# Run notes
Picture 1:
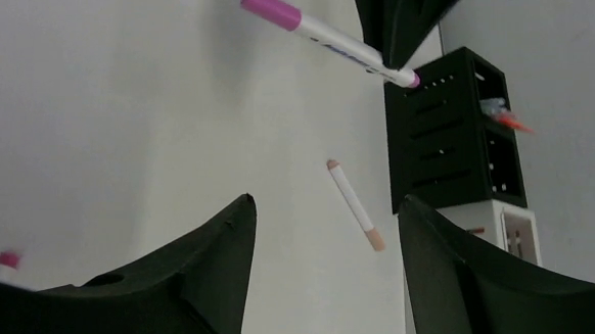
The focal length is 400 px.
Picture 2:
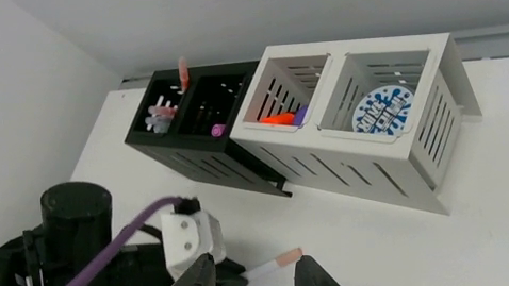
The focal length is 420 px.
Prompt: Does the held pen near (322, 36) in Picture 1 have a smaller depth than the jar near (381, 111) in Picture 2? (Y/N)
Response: Y

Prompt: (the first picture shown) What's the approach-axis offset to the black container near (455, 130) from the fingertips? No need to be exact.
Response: ~244 mm

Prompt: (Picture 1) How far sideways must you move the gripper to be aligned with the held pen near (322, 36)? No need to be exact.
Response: left 3 mm

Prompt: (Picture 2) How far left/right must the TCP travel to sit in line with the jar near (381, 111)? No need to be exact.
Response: right 108 mm

